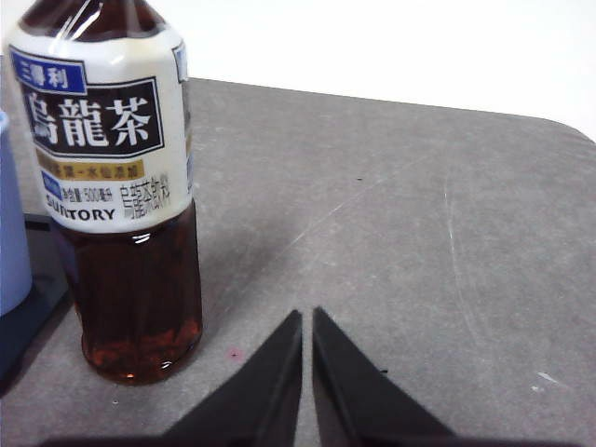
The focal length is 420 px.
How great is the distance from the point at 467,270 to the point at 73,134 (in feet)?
0.97

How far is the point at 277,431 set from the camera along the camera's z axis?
0.266ft

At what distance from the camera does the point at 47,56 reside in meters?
0.14

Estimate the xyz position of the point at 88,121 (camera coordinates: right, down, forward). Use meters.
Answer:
(-0.075, -0.035, 0.146)

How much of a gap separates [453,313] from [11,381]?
0.27 meters

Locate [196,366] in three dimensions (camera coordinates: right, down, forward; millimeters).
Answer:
(-62, 82, 240)

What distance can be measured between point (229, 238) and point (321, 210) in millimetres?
95

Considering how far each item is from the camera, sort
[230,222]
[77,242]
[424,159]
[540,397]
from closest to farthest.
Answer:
[77,242], [540,397], [230,222], [424,159]

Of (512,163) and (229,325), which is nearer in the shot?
(229,325)

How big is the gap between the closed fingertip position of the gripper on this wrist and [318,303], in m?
0.17

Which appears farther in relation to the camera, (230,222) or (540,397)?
(230,222)

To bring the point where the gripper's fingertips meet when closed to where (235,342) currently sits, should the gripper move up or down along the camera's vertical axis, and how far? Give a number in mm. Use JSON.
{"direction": "down", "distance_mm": 44}

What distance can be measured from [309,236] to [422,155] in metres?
0.24

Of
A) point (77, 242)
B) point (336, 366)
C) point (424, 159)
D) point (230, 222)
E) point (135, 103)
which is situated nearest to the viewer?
point (336, 366)

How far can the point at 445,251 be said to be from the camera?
35.9 cm

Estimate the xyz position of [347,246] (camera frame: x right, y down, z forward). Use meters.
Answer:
(0.035, 0.020, 0.351)

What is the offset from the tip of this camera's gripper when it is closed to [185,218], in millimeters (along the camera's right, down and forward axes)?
(-56, -31, 70)

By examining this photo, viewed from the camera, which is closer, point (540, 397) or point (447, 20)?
point (540, 397)

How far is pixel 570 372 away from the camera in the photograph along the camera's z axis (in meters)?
0.27

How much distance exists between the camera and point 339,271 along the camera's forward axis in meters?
0.32

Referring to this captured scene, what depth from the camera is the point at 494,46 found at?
2.061 feet

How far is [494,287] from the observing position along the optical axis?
32.8 centimetres

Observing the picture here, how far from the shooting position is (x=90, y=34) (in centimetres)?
13.7

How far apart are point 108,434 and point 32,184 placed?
10.19 inches

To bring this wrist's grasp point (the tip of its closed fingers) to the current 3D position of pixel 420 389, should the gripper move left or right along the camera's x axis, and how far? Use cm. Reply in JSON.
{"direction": "right", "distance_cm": 6.5}

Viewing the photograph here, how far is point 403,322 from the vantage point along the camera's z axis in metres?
0.29

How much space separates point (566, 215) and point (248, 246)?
1.090ft
